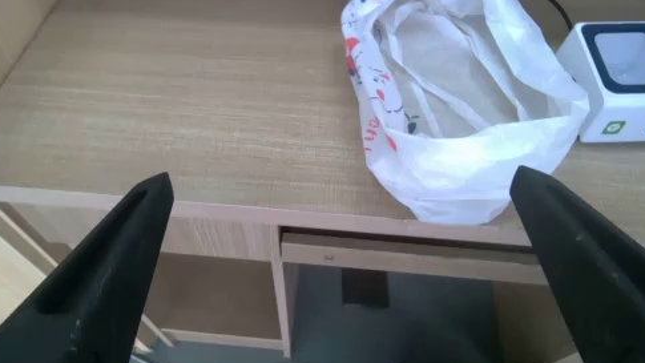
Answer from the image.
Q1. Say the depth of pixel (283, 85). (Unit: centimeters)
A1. 49.1 centimeters

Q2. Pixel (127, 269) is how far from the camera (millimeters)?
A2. 97 millimeters

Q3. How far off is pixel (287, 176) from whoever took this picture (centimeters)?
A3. 41.8 centimeters

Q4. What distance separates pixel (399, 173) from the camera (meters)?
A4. 0.361 meters

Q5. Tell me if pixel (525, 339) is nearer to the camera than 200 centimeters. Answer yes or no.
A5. yes

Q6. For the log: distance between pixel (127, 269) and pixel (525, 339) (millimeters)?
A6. 1017 millimeters

